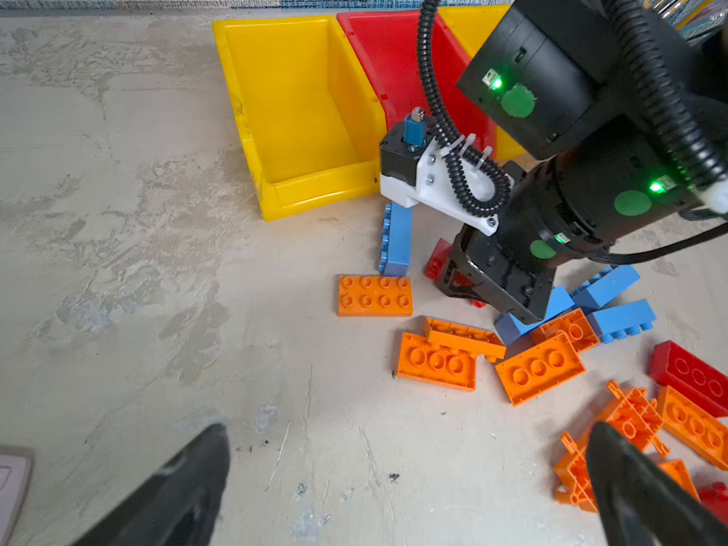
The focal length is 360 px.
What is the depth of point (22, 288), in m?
0.272
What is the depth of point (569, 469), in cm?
26.5
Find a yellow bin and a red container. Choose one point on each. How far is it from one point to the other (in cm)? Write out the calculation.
Yellow bin: pixel (306, 105), depth ≈ 41.1 cm
Red container: pixel (381, 34), depth ≈ 41.1 cm
Offset in the image plane ≈ 11.4 cm
Depth offset = 41.1 - 41.1 = 0.0 cm
Total distance = √(offset in the image plane² + depth offset²) = √(11.4² + 0.0²) = 11.4 cm
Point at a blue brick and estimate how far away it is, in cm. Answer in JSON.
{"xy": [618, 321], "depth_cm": 32.4}
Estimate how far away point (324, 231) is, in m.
0.345
